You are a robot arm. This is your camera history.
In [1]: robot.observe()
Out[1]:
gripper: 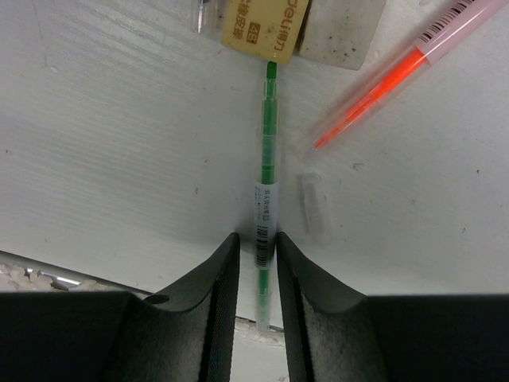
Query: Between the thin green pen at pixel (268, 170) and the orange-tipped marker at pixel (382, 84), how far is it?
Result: 0.052 metres
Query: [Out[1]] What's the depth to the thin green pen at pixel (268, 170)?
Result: 0.128 metres
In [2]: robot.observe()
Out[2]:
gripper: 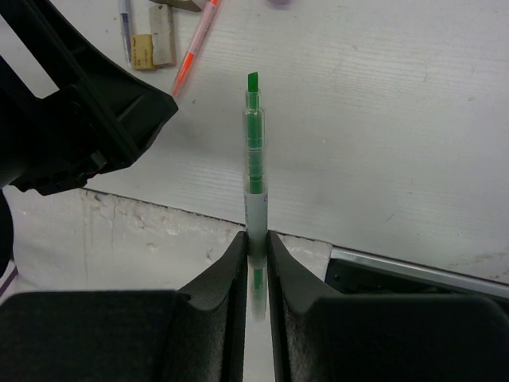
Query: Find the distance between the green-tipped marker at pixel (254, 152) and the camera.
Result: 0.120 metres
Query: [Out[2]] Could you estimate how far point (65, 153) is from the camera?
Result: 0.168 metres
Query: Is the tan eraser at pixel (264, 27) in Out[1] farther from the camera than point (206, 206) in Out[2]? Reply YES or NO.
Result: NO
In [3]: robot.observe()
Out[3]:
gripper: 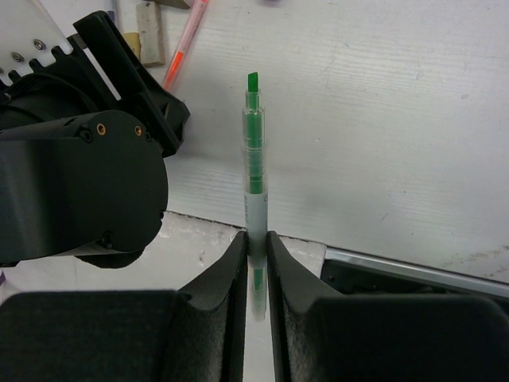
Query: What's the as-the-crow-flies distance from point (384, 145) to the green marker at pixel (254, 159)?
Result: 0.188 metres
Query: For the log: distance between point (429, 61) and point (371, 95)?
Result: 0.051 metres
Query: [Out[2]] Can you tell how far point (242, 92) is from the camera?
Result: 0.300 metres
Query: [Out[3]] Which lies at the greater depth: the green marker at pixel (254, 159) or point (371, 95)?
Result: point (371, 95)
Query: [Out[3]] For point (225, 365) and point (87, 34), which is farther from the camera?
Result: point (87, 34)
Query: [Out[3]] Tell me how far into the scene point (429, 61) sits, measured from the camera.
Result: 0.251 metres
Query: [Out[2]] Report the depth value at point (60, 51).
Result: 0.148 metres
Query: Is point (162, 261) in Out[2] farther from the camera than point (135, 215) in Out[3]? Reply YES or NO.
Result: YES
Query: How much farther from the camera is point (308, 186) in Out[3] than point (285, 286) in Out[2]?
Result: 0.209 metres
